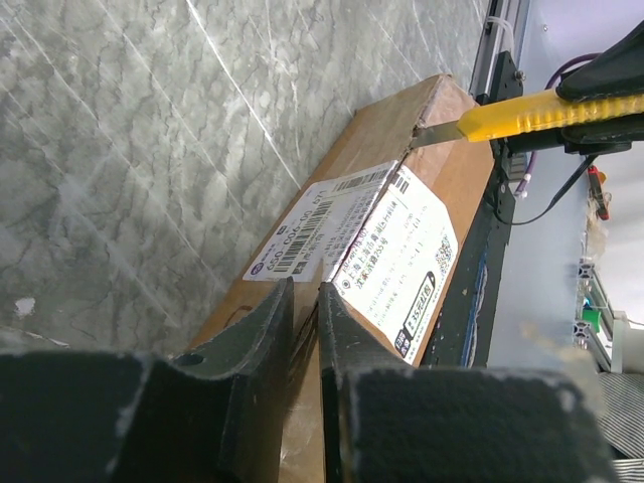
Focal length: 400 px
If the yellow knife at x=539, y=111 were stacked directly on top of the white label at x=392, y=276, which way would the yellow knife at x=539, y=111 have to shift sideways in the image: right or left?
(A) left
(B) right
(A)
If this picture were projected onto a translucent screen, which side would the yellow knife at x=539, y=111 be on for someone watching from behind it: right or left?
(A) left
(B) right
(A)
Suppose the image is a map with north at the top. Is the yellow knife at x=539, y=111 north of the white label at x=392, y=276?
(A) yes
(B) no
(A)
